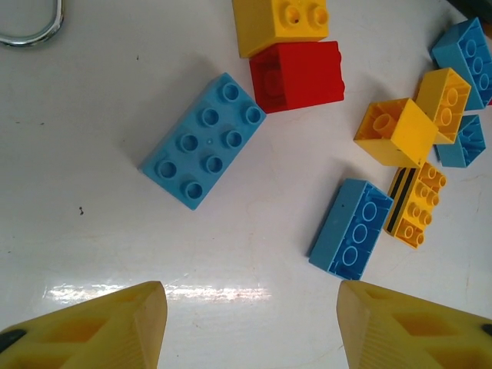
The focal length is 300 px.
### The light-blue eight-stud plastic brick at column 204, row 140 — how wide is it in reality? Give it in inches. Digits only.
1.3

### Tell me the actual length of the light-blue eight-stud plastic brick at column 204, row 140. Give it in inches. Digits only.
2.5

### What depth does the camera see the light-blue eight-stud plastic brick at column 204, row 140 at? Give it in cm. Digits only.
14.6

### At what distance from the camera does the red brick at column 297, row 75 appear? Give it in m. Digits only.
0.152

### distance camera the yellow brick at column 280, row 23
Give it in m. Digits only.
0.137

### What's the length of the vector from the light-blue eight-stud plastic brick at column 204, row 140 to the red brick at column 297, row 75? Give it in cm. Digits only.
5.7

